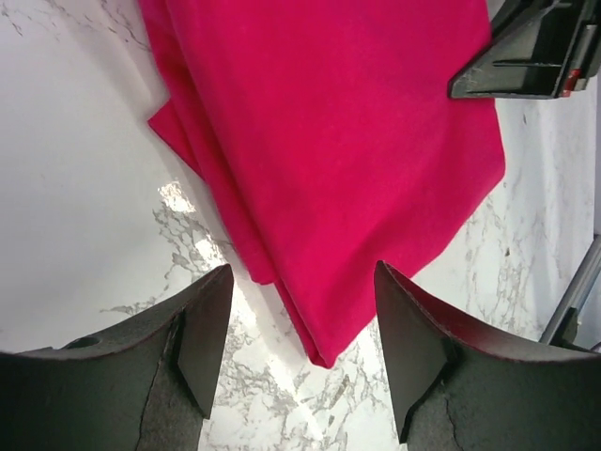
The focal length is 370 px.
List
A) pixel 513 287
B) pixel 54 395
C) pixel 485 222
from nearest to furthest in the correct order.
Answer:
pixel 54 395
pixel 485 222
pixel 513 287

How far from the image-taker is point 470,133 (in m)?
0.28

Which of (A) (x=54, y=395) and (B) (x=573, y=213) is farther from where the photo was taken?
(B) (x=573, y=213)

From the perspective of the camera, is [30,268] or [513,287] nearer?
[30,268]

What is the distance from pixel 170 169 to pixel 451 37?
211mm

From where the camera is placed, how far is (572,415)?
44 millimetres

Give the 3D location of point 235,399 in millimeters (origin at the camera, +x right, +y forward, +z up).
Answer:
(-40, 206, -98)

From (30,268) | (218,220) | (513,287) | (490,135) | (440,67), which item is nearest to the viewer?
(30,268)

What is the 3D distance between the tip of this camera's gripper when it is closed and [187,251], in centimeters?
6.1

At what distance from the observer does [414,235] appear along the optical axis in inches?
9.97

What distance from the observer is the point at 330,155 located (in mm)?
196

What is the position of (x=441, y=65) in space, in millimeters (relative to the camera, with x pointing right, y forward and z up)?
(95, 254, 112)

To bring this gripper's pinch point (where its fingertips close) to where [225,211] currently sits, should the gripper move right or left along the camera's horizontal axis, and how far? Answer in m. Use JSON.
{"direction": "left", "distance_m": 0.036}

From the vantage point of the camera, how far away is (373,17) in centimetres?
20.1

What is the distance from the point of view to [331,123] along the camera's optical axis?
0.634 feet

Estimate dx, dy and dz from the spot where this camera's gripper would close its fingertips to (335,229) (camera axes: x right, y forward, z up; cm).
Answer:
(1.9, 6.0, 1.7)

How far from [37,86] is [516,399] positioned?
16.6 cm

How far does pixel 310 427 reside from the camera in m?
0.25

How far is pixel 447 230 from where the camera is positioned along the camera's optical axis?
0.28 metres

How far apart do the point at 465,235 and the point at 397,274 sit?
256 millimetres

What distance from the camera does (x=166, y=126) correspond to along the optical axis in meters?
0.16

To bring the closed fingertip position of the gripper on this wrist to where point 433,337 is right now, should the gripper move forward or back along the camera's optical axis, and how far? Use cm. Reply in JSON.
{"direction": "back", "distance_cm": 6.7}

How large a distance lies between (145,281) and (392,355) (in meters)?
0.11

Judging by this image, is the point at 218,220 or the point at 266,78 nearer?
the point at 266,78

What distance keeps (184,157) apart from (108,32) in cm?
5.5

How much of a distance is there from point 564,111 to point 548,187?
105mm

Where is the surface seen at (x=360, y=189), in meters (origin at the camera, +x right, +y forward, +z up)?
(0.032, 0.217, 0.022)
